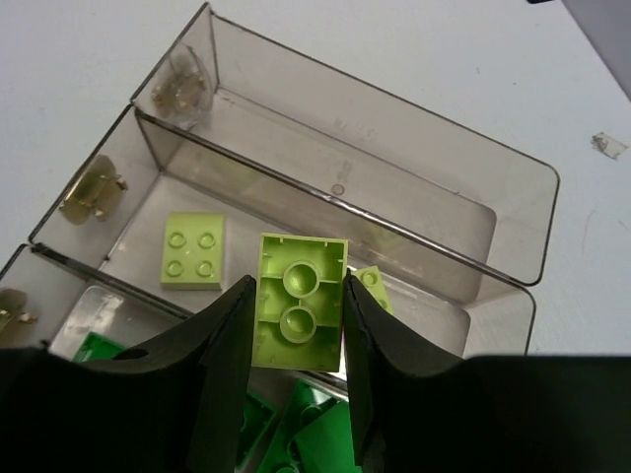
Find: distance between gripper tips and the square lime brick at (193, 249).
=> 8.9 centimeters.
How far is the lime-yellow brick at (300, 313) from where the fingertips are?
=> 1.3 centimeters.
